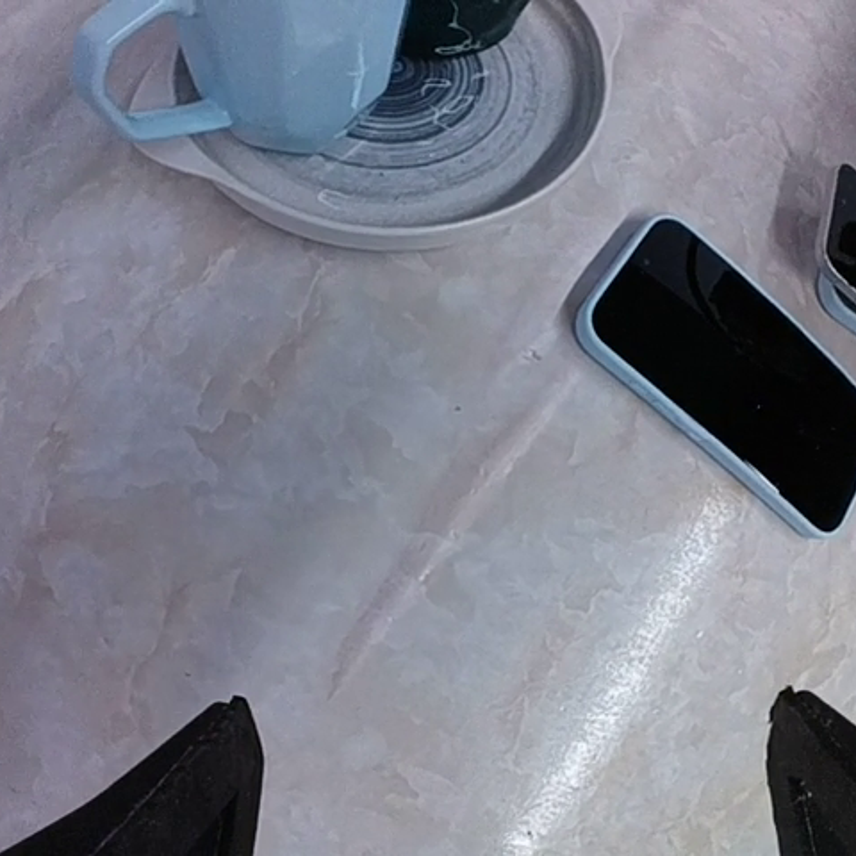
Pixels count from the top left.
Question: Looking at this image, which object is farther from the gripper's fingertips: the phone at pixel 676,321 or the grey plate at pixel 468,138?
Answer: grey plate

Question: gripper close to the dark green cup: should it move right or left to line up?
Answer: left

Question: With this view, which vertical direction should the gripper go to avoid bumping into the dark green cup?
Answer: down

